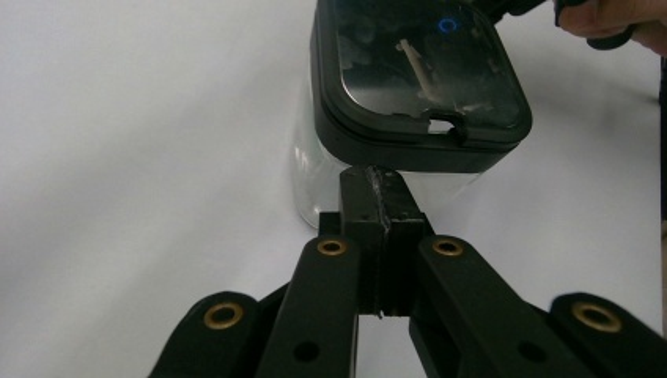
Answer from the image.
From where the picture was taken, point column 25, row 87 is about 176 millimeters away.
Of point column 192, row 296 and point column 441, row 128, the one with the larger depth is point column 192, row 296.
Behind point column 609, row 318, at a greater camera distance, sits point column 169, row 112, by 131 millimeters.
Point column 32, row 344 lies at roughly 131 millimeters from the camera.
